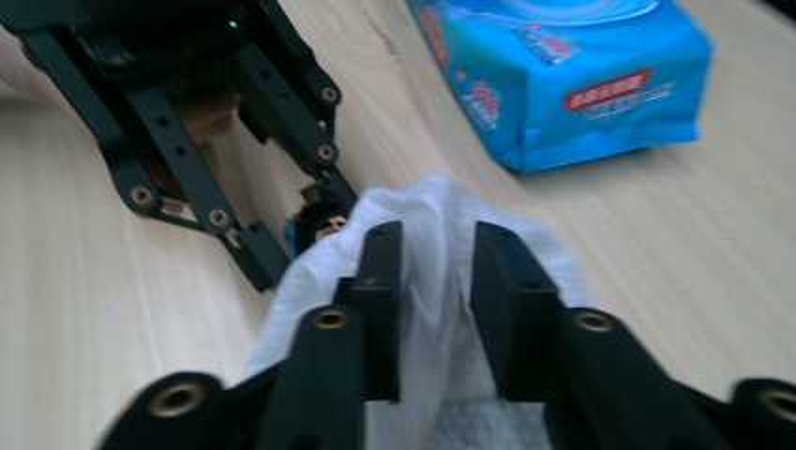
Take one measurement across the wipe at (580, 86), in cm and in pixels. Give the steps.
True size: about 13.5 cm
Endpoints: (451, 86), (704, 86)
Size in the image = 704 - 451 = 253 px
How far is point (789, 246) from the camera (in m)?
0.221
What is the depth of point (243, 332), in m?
0.179
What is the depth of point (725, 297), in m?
0.202
